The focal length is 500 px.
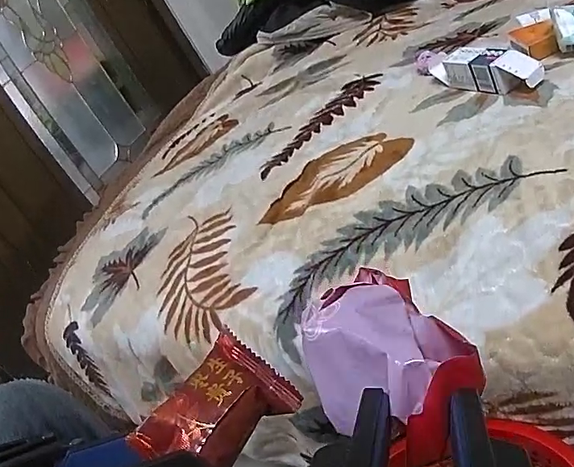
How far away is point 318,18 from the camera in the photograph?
89.0 centimetres

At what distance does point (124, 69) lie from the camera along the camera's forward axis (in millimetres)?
1359

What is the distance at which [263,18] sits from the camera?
0.973 metres

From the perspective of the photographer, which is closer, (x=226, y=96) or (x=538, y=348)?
(x=538, y=348)

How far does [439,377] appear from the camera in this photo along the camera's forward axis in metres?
0.112

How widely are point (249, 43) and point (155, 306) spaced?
722 millimetres

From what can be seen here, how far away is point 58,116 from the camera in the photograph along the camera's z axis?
1.202 m

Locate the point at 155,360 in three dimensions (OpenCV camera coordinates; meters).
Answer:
(-0.145, 0.130, 0.507)

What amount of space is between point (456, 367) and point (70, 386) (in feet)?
2.582

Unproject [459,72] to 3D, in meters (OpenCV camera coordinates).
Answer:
(0.171, -0.171, 0.475)

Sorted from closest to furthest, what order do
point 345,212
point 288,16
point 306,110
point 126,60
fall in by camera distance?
point 345,212
point 306,110
point 288,16
point 126,60

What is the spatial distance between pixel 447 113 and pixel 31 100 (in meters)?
1.103

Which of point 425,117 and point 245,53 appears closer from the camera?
point 425,117

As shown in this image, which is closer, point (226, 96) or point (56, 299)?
point (56, 299)

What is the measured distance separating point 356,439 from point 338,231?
302 mm

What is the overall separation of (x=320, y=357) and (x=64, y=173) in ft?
4.076

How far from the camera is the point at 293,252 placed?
16.14 inches

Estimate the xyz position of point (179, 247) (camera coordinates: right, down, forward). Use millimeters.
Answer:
(-122, 14, 548)

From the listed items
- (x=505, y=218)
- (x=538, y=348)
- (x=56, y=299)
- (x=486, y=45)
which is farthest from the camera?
(x=56, y=299)

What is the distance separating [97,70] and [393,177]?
1.173 metres

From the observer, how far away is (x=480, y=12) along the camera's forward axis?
0.671 m

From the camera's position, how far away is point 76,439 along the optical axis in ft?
0.992

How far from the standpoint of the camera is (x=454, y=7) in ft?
2.492
